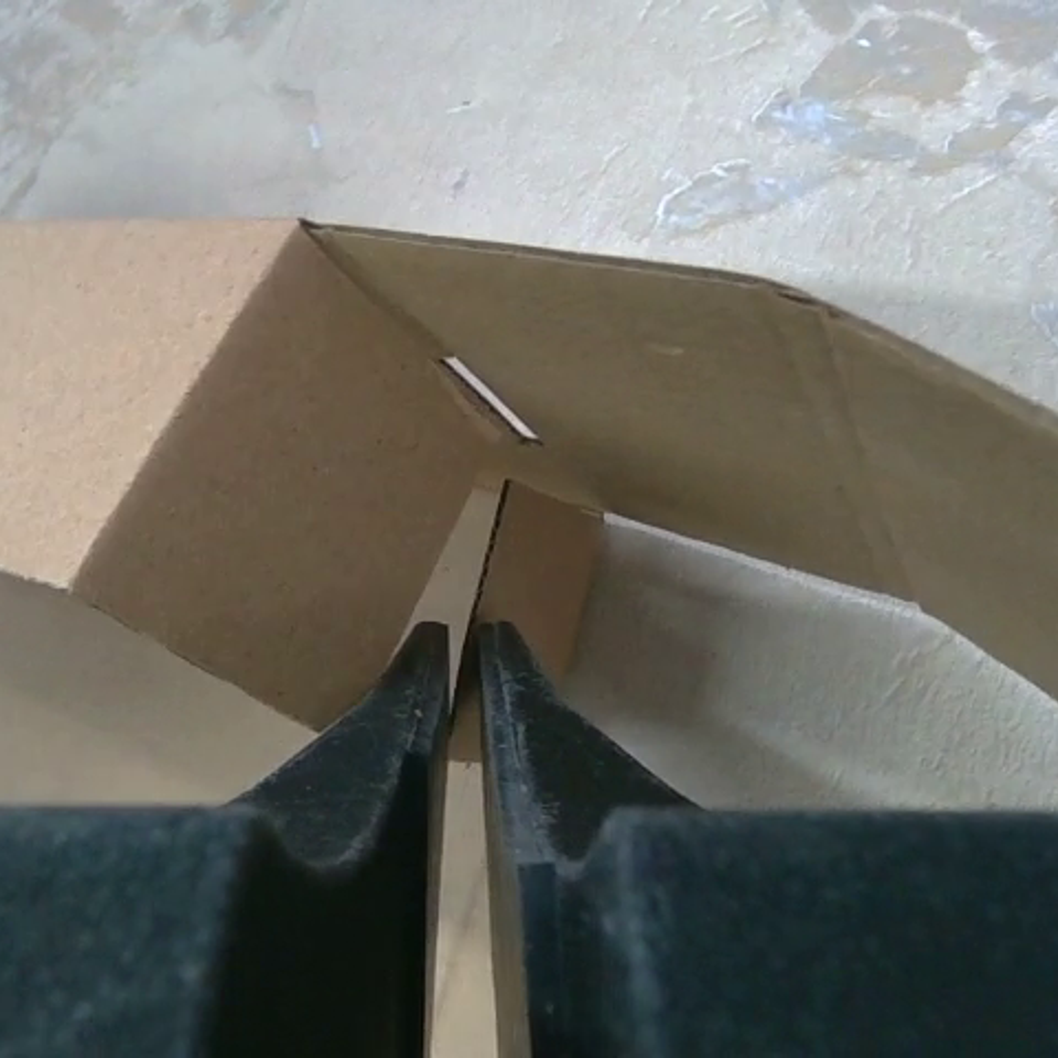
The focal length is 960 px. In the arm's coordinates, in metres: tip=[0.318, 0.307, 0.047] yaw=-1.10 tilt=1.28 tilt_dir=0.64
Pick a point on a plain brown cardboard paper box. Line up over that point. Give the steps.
Plain brown cardboard paper box: at (139, 408)
Going straight down, the gripper lands at: (461, 642)
Error right in the picture ~ -0.005 m
Error up in the picture ~ 0.014 m
Picture right, in the arm's axes = (cos(yaw), sin(yaw)) = (cos(-1.10), sin(-1.10)) = (0.454, -0.891)
Picture up, in the arm's axes = (-sin(yaw), cos(yaw)) = (0.891, 0.454)
Move = error right * picture right + error up * picture up = -0.005 * (0.454, -0.891) + 0.014 * (0.891, 0.454) = (0.010, 0.011) m
Target = tip + move = (0.318, 0.307) + (0.010, 0.011) = (0.328, 0.318) m
Distance to move = sqrt(0.010**2 + 0.011**2) = 0.015 m
Lined up already (within 0.02 m)? 0.015 < 0.02, so yes
